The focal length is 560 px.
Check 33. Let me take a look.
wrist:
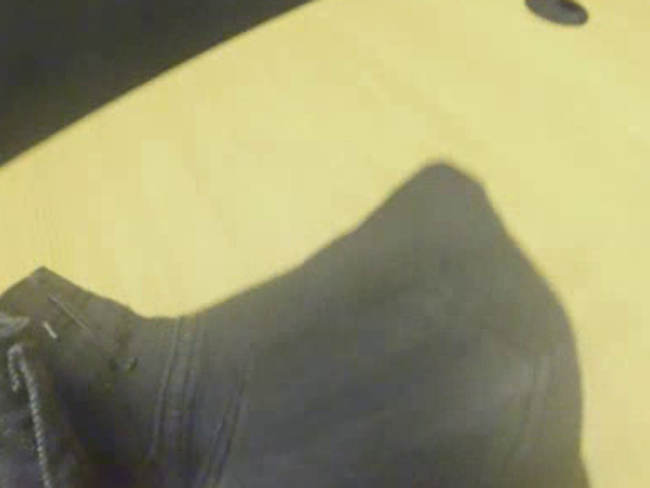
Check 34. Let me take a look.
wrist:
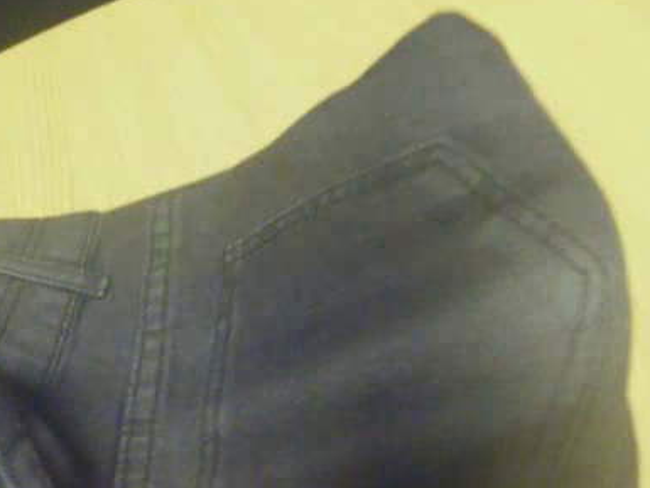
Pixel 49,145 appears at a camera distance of 0.29 m.
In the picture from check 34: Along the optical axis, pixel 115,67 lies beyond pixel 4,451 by 0.22 m.
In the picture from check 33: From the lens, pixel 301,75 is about 0.39 m away.
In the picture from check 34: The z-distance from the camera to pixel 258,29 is 0.33 m.
